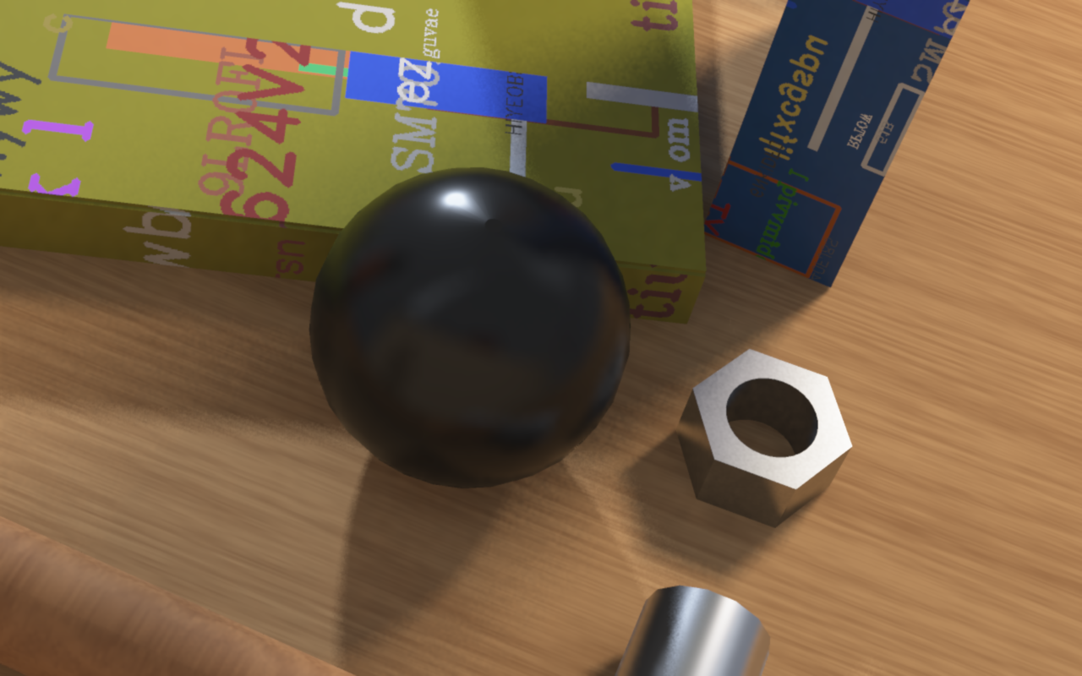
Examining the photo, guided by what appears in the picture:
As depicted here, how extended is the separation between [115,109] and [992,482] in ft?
0.722

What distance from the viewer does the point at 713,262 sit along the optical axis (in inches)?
17.08

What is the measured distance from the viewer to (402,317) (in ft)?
1.104

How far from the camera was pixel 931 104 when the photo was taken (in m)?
0.480

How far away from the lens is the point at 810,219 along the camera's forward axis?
42.0 centimetres

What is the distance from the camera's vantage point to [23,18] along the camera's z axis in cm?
41.7

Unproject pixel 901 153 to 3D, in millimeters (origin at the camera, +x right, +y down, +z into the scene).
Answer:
(95, -49, 467)

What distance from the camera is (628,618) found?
1.219 feet

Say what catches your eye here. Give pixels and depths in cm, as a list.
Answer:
- ball [470,327]: 33.4 cm

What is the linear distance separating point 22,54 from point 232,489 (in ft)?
0.389

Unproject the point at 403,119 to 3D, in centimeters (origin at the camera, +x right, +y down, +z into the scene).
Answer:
(-3.3, -5.2, 41.8)

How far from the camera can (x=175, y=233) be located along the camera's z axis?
15.62 inches

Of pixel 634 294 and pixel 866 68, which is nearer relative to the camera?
pixel 866 68

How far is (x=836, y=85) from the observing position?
1.271ft

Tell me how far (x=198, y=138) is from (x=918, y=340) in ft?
0.586

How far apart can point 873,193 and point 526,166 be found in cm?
8.1

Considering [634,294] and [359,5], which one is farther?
[359,5]
